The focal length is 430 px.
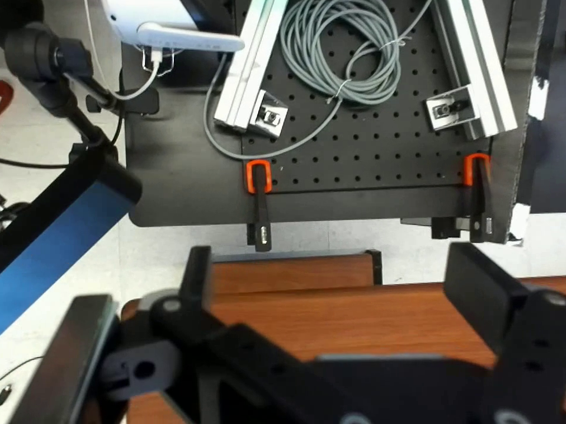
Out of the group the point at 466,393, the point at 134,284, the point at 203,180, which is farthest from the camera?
the point at 134,284

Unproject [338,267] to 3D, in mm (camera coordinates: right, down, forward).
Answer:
(96, 97, 769)

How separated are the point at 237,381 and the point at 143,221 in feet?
1.489

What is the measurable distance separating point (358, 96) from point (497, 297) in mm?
400

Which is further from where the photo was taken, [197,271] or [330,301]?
[330,301]

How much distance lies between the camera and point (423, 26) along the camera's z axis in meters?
0.522

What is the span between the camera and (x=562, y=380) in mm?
86

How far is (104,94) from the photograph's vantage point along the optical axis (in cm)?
45.1

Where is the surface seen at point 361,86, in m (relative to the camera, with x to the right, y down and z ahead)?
(0.089, -0.143, 0.499)

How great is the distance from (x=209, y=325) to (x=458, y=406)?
0.178 ft

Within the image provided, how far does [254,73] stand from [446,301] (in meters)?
0.353

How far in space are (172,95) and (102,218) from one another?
0.307 meters

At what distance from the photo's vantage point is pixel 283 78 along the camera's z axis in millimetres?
508

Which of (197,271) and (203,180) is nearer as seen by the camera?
(197,271)

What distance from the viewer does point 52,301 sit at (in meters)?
1.200

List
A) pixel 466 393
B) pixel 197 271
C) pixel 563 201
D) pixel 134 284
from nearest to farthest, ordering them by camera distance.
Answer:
1. pixel 466 393
2. pixel 197 271
3. pixel 563 201
4. pixel 134 284

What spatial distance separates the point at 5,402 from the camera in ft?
3.899

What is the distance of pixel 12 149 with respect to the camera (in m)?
1.183

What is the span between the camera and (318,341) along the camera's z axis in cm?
52.1

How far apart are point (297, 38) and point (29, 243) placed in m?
0.382

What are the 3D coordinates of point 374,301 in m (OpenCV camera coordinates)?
(0.109, 0.108, 0.527)

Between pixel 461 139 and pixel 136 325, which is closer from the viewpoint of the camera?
pixel 136 325

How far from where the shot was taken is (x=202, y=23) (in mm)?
380
